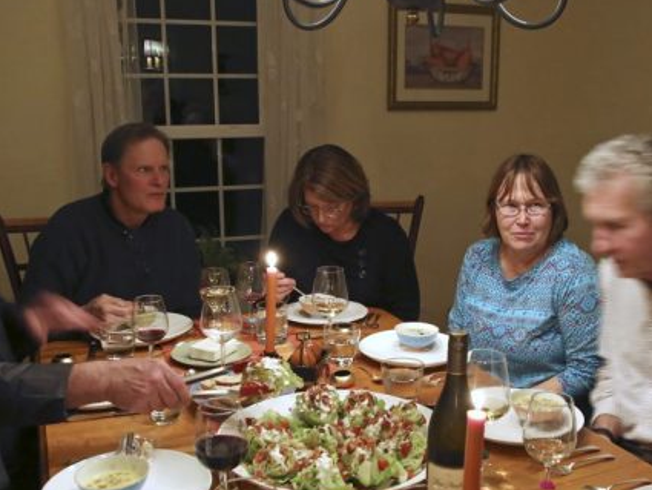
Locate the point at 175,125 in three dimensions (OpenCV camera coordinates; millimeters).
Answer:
(-810, -645, 3965)

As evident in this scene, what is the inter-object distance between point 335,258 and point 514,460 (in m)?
1.56

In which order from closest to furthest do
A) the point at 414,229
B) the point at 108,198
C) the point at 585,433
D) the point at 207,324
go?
1. the point at 585,433
2. the point at 207,324
3. the point at 108,198
4. the point at 414,229

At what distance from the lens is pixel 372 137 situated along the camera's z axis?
4.20m

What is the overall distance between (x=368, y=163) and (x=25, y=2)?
6.35ft

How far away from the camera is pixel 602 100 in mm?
4485

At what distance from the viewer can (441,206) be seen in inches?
174

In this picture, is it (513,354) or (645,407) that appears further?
(513,354)

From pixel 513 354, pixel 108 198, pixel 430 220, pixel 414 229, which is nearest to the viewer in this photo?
pixel 513 354

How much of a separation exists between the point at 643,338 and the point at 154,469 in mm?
1131

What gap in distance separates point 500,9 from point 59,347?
1.59 m

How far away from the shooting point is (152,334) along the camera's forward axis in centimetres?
187

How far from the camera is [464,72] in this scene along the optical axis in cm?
430

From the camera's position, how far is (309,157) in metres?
2.84

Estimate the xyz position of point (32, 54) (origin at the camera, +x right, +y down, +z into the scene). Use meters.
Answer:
(-1.41, -0.91, 3.57)

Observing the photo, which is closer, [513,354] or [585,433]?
[585,433]

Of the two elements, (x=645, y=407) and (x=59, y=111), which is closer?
(x=645, y=407)

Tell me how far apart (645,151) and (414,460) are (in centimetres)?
88

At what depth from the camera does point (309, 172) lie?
280cm

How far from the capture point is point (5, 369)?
1.50 metres

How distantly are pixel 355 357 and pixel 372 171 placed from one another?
238cm

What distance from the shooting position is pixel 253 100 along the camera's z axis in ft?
13.4

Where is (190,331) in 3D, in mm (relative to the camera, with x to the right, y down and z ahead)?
(-425, 273, 2284)
